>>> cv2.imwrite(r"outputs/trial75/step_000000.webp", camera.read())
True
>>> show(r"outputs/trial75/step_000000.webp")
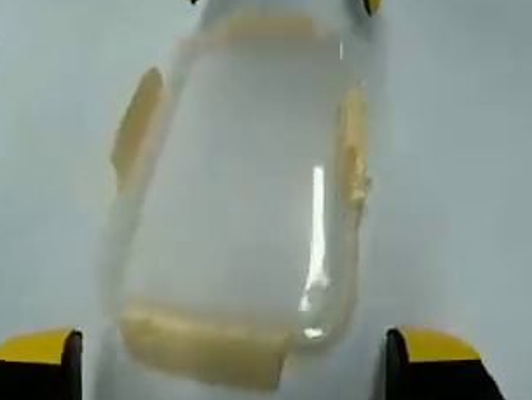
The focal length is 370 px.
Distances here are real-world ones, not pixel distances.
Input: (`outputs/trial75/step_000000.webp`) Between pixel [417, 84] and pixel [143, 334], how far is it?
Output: About 0.189 m apart.
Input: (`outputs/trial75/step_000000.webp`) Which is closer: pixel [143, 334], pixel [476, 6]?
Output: It looks like pixel [143, 334] is nearer.
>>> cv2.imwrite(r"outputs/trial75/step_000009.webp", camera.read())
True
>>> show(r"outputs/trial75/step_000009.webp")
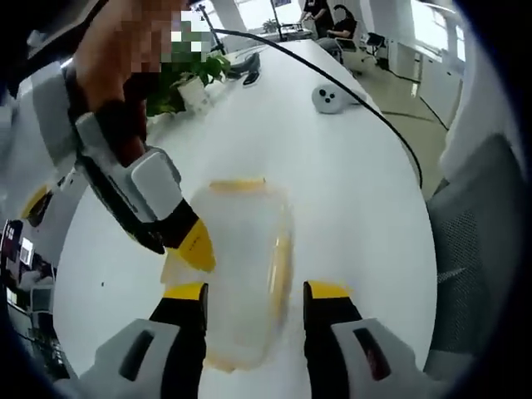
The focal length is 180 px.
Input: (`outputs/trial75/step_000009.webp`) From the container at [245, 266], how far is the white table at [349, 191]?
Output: Approximately 0.172 m.
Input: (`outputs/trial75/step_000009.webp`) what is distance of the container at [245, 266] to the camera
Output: That's 0.208 m.
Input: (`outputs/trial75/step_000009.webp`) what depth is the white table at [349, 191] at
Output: The depth is 0.226 m.
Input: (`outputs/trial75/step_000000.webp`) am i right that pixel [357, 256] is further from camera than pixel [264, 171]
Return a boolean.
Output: False
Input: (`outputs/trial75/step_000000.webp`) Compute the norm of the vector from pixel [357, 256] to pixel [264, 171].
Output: Estimated: 0.058 m.
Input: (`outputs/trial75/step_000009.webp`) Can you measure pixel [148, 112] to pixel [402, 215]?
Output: I get 0.713 m.
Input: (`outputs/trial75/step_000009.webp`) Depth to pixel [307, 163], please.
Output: 0.269 m, roughly.
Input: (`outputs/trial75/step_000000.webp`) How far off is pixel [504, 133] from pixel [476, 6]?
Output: That's roughly 0.131 m.
